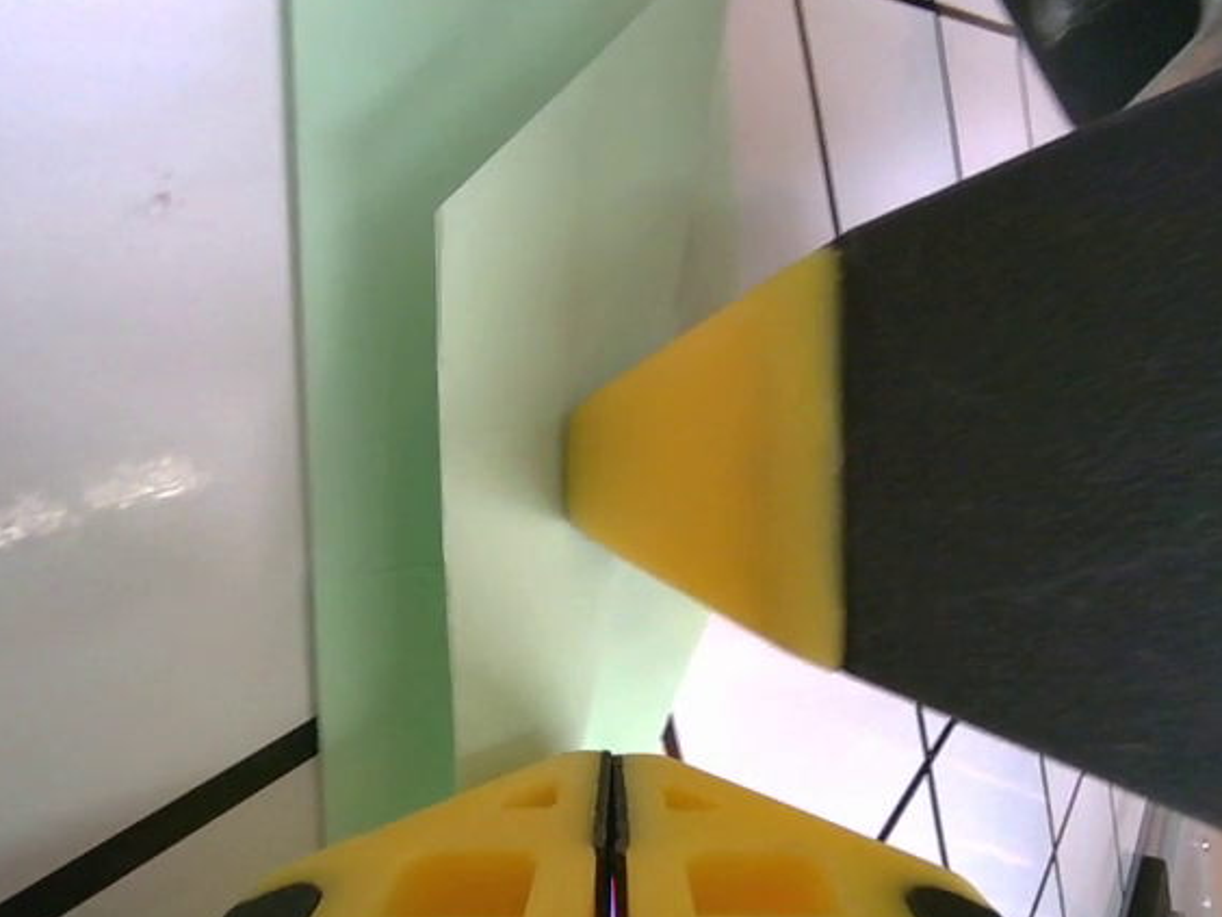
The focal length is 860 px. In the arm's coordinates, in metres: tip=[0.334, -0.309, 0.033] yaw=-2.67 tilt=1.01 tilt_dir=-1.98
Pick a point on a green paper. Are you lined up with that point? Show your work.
Green paper: at (583, 246)
Where the gripper would land if lowered vertically: (501, 769)
Offset right in the image ≈ 0.017 m
Offset up in the image ≈ 0.072 m
Image right, in the arm's axes = (cos(yaw), sin(yaw)) = (cos(-2.67), sin(-2.67)) = (-0.891, -0.454)
Image up, in the arm's axes = (-sin(yaw), cos(yaw)) = (0.454, -0.891)
Move = offset right × image right + offset up × image up = 0.017 × (-0.891, -0.454) + 0.072 × (0.454, -0.891) = (0.018, -0.072) m
Goal = tip + move = (0.334, -0.309) + (0.018, -0.072) = (0.352, -0.381) m
Length of the move = √(0.018² + (-0.072)²) = 0.074 m
Lined up (within 0.02 m)? 0.074 ≥ 0.02, so no
